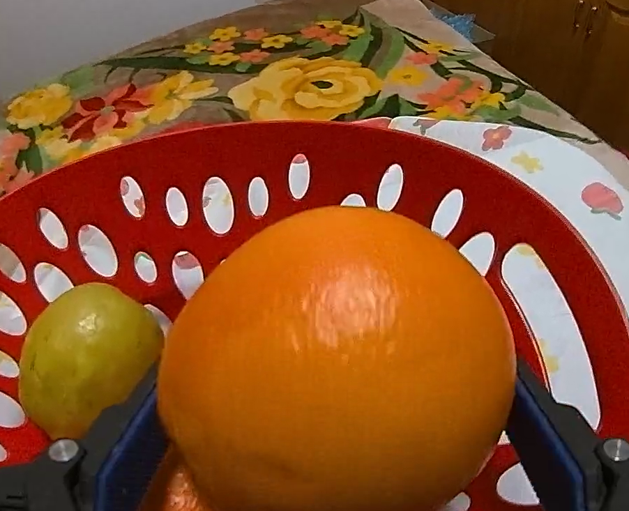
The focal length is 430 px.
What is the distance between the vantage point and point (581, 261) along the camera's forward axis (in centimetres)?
10.9

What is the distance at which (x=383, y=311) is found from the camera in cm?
7.2

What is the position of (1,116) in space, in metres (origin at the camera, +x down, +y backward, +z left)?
(-0.368, -0.894, 0.866)

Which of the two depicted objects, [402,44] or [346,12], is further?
[346,12]

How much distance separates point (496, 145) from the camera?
0.363 metres

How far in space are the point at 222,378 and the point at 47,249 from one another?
0.148m

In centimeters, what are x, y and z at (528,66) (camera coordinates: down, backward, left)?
(-72.5, -137.9, -81.4)

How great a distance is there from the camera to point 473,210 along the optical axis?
147 millimetres

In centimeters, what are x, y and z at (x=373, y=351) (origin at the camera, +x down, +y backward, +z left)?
(1.6, -6.9, -1.0)

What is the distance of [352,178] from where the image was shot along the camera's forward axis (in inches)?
7.09

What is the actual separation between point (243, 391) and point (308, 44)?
1094 millimetres

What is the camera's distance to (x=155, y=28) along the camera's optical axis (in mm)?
1670

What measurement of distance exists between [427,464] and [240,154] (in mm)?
155

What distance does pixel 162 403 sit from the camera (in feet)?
0.271

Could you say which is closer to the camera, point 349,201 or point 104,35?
point 349,201

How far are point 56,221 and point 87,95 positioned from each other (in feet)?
3.205

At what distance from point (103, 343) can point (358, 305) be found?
0.349 ft

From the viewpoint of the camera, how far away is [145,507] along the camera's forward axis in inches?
3.81

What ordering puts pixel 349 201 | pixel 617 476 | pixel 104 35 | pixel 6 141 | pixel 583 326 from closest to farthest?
pixel 617 476 < pixel 583 326 < pixel 349 201 < pixel 6 141 < pixel 104 35

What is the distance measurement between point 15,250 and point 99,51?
1931mm

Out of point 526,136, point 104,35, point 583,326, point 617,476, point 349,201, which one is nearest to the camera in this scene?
point 617,476

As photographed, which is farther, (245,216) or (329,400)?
(245,216)

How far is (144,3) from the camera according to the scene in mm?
1555
